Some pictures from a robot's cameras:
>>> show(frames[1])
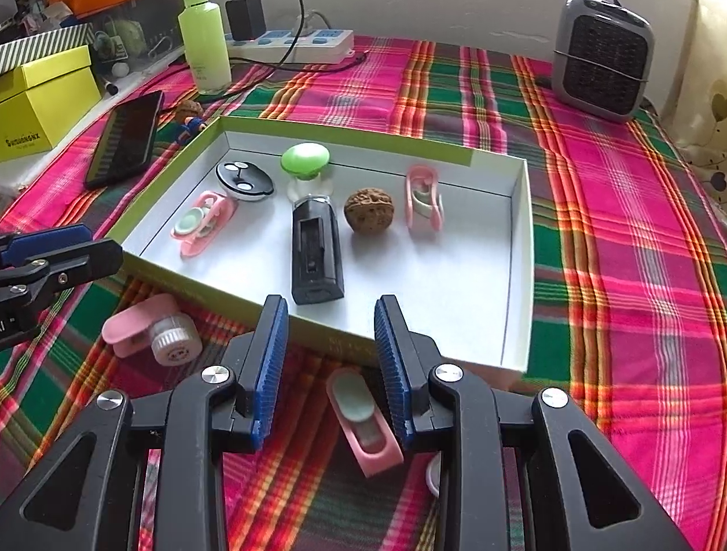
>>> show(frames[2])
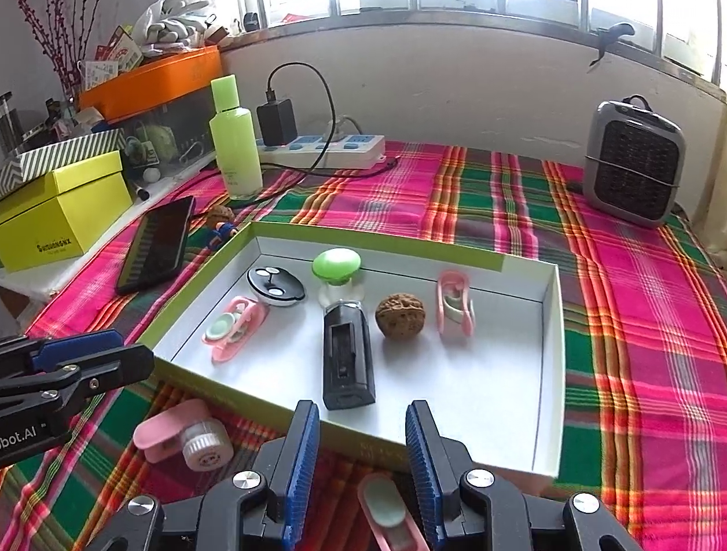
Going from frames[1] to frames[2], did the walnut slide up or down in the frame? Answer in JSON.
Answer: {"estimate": "down"}
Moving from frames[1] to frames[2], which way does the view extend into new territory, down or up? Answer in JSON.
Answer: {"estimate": "up"}
